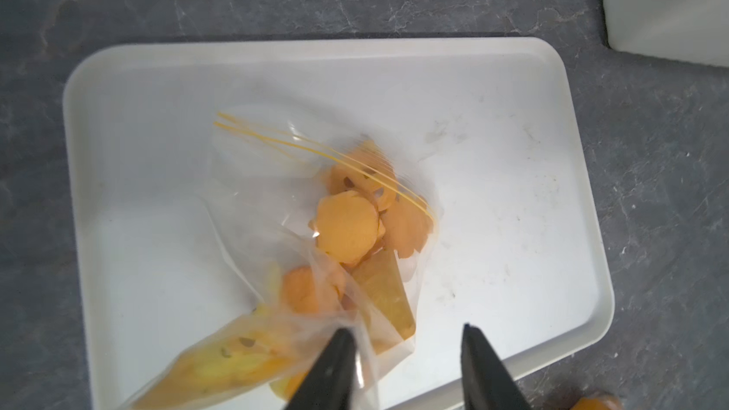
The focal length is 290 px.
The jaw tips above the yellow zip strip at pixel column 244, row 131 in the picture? No.
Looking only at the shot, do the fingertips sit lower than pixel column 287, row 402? No.
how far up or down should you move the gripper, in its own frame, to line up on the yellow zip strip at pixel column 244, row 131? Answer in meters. 0.024 metres up.
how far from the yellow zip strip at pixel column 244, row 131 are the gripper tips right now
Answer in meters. ~0.180 metres.
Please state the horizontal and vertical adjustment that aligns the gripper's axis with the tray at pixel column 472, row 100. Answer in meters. 0.061 metres right; 0.030 metres up.
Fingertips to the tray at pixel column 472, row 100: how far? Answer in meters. ~0.215 metres.
